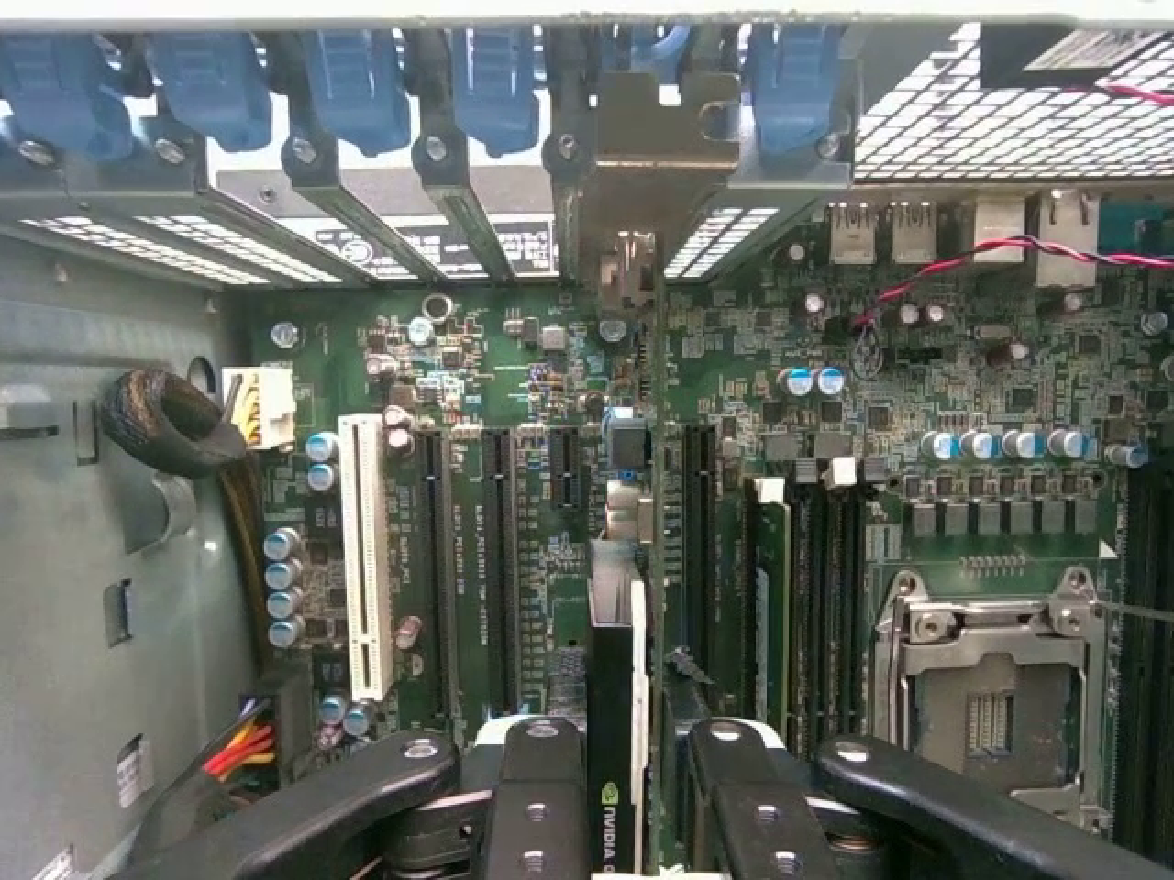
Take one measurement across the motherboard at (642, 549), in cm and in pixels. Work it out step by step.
Physical size ≈ 27.2 cm
Edges: (266, 576), (1129, 516)
Size in the image = √((1129 − 266)² + (576 − 516)²) = 865 px
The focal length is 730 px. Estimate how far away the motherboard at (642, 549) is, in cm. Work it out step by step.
Distance = focal length × physical size / size in the image = 730 × 27.2 / 865 = 23.0 cm
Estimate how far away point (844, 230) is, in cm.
20.5
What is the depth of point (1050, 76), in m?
0.092
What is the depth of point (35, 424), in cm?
14.1
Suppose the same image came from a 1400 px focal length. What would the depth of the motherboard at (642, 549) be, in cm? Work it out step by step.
Distance = focal length × physical size / size in the image = 1400 × 27.2 / 865 = 44.0 cm
